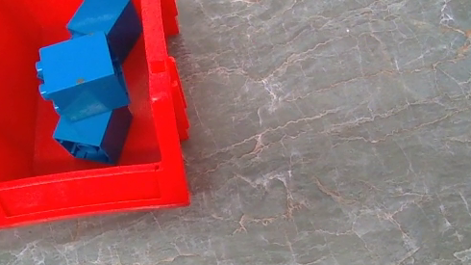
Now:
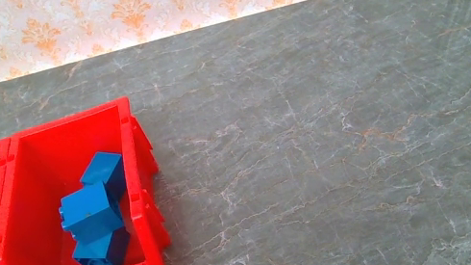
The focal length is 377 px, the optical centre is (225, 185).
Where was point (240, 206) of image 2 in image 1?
[287, 104]
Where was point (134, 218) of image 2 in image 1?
[154, 98]
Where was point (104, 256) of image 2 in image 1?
[98, 143]
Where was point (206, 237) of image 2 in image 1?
[236, 137]
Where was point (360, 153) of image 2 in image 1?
[459, 61]
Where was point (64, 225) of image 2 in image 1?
[44, 91]
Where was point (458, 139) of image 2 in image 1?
out of view
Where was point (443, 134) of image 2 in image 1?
out of view
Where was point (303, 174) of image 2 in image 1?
[377, 75]
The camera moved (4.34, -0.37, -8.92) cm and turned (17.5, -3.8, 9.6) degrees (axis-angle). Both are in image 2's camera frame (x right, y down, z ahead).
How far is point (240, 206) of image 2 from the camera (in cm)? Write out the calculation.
Same point in image 1: (287, 104)
Lens distortion: small
Without the rotation = (287, 104) rotated by (-17.5, 3.8, -9.6) degrees = (307, 208)
Shift in x = 307 − 240 = 67 px
Pixels from centre = 307 − 225 = 82 px
Depth = (focal length × move right − pixels from centre × move ahead) / shift = (377 × 4.34 − 82 × (-8.92)) / 67 = (1636.18 − (-731.44)) / 67 = 2367.62 / 67 = 35.3 cm
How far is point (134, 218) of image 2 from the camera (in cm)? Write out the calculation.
Same point in image 1: (154, 98)
Lens distortion: small
Without the rotation = (154, 98) rotated by (-17.5, 3.8, -9.6) degrees = (177, 225)
Shift in x = 177 − 134 = 43 px
Pixels from centre = 177 − 225 = -48 px
Depth = (focal length × move right − pixels from centre × move ahead) / shift = (377 × 4.34 − (-48) × (-8.92)) / 43 = (1636.18 − 428.16) / 43 = 1208.02 / 43 = 28.1 cm
